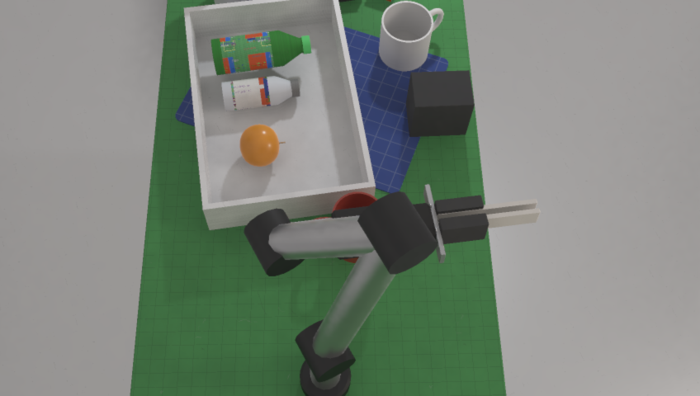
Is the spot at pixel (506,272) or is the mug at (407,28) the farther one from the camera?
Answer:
the spot at pixel (506,272)
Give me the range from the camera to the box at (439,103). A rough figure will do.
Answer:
~1.3 m
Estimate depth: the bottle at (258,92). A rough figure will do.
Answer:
~1.3 m
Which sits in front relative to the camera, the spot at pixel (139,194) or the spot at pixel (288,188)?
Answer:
the spot at pixel (288,188)
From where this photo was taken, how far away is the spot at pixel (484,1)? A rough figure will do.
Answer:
~2.5 m
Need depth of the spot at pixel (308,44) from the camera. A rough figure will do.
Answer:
~1.3 m
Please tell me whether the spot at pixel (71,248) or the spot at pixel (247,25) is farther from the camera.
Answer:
the spot at pixel (71,248)
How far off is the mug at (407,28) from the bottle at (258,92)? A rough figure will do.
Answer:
~0.3 m
